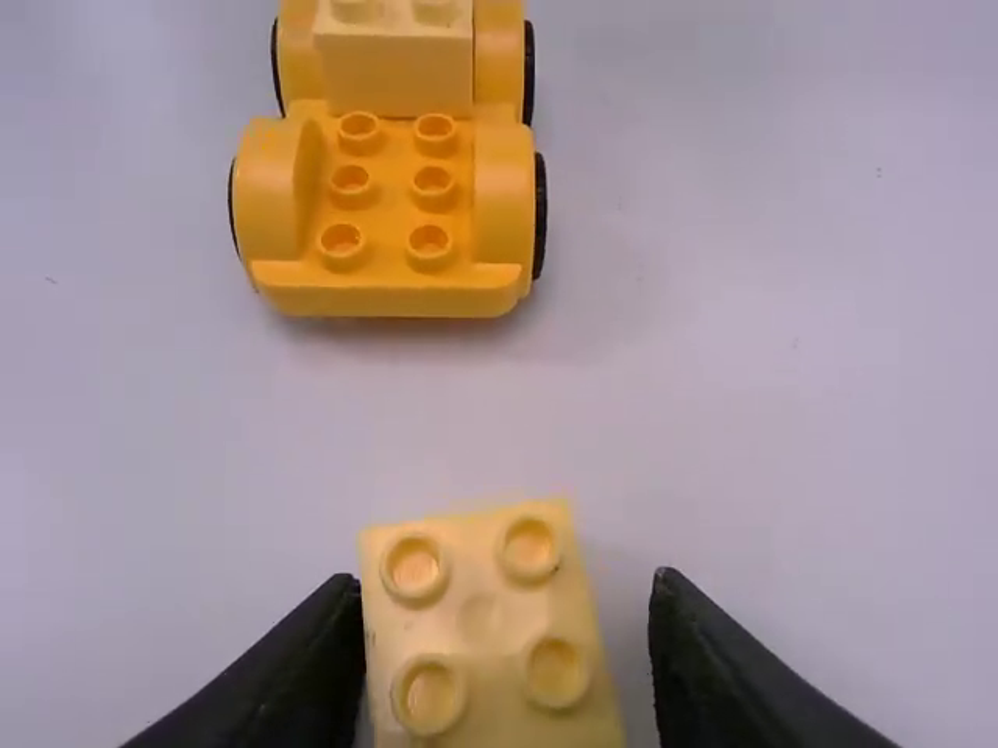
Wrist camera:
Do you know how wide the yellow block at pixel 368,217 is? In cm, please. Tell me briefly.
5.6 centimetres or so.
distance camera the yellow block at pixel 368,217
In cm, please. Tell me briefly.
About 12.2 centimetres.
